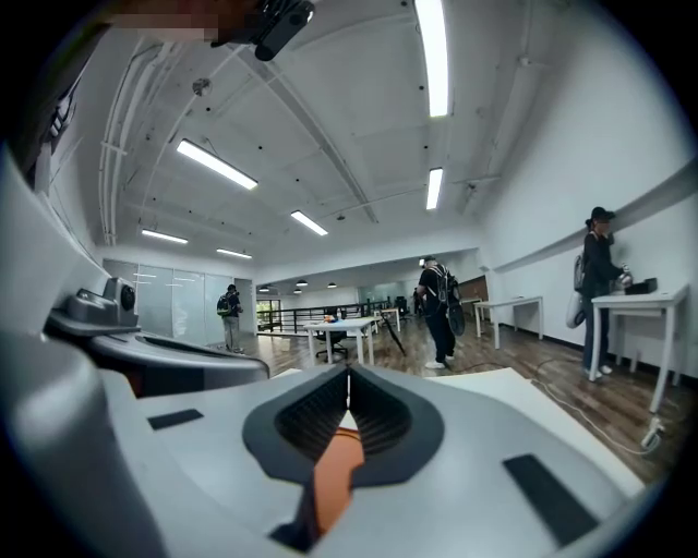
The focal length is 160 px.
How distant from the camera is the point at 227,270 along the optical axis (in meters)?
4.776

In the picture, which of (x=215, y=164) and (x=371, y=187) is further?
(x=371, y=187)

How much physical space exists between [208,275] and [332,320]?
4630 mm

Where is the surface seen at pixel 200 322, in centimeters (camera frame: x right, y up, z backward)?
(-439.5, -116.1, -374.3)

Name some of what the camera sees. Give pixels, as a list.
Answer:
- tray (334,475)

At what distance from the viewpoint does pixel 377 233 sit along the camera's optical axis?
438.7cm

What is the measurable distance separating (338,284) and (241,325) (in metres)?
3.732

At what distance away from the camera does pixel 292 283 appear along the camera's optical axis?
5.482m

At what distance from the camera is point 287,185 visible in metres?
2.941

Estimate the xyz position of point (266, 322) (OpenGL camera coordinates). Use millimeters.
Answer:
(-2938, -1390, -5305)

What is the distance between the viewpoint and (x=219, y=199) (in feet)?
9.482

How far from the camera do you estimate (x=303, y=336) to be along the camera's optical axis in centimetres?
505.0

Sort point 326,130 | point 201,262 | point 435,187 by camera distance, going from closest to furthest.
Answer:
1. point 326,130
2. point 435,187
3. point 201,262

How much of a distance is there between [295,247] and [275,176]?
2742 millimetres

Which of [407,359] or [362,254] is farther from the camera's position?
[362,254]

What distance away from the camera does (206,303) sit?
402.5 cm

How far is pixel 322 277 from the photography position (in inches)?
213.09

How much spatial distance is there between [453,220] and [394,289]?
106.28 inches
